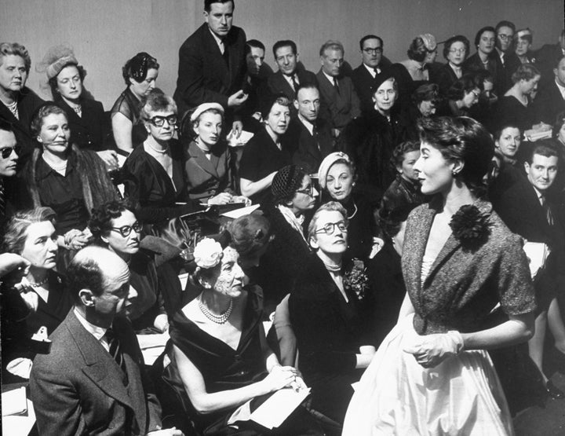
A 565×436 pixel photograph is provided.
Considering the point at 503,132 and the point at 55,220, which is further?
the point at 503,132

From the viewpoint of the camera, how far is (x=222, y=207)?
3.68m

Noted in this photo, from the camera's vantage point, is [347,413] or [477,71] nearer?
[347,413]

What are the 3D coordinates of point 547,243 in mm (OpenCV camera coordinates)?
(1298, 127, 3771)

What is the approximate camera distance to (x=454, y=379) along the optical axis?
9.29 feet

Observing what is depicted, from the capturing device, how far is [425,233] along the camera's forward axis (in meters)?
2.85

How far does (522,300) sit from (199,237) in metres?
1.46

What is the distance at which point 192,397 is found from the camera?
124 inches

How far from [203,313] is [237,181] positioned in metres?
0.91

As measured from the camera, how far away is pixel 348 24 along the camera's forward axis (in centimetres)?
384

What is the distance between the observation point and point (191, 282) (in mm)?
3258

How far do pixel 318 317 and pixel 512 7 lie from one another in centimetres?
192

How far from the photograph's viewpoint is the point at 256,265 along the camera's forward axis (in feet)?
11.7

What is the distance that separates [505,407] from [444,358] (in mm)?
426

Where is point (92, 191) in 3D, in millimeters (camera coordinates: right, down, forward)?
(-818, -115, 3320)

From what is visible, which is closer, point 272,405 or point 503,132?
point 272,405

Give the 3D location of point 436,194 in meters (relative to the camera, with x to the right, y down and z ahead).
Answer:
(0.58, -0.09, 2.89)

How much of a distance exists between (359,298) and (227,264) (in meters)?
0.71

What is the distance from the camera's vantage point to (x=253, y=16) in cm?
370

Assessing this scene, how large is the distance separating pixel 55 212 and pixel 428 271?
155 centimetres

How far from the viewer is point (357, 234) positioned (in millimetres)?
3691
